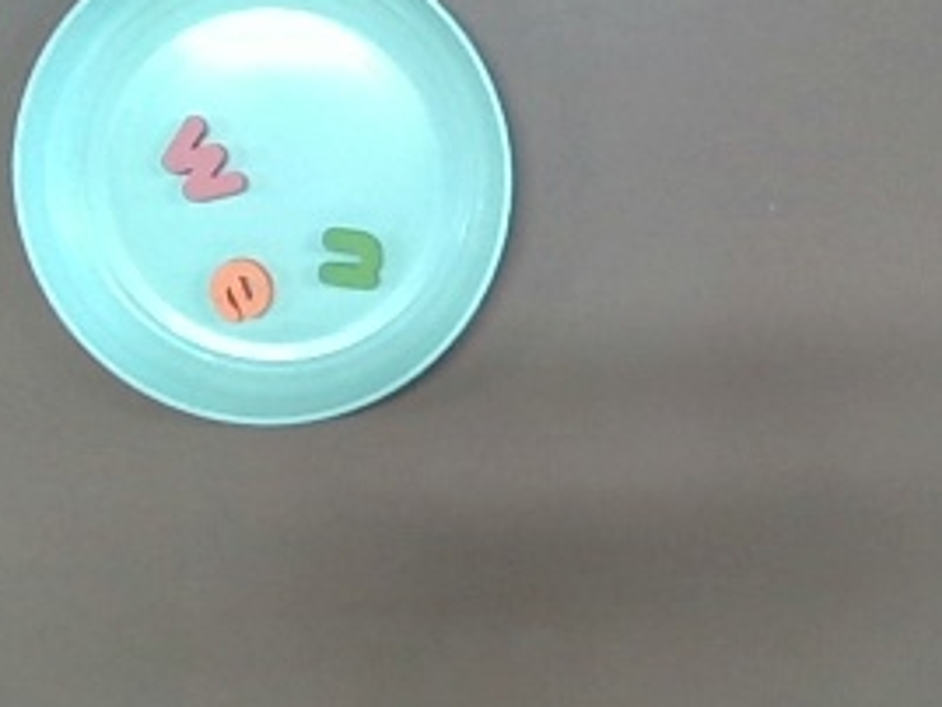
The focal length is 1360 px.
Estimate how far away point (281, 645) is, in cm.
58.8
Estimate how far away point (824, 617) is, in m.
0.581
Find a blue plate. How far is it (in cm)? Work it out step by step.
Location: (264, 127)
Edge pixels: (15, 175), (509, 175)
Size in the image = 509 − 15 = 494 px
Real size ≈ 19.7 cm
Depth = focal length × real size / size in the image = 1360 × 19.7 / 494 = 54.2 cm
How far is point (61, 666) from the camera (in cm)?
59.1
